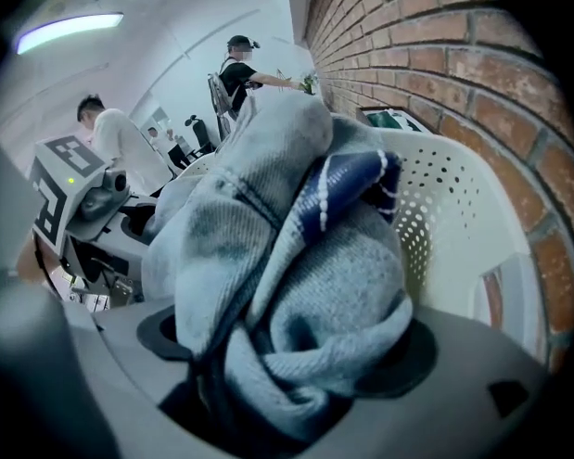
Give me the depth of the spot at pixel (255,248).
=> 7.5 cm
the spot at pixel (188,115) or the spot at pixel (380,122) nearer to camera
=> the spot at pixel (380,122)
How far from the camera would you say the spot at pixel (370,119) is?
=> 22.5 cm
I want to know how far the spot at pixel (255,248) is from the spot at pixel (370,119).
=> 34.4 cm
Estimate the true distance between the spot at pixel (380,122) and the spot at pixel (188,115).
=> 308.2 cm
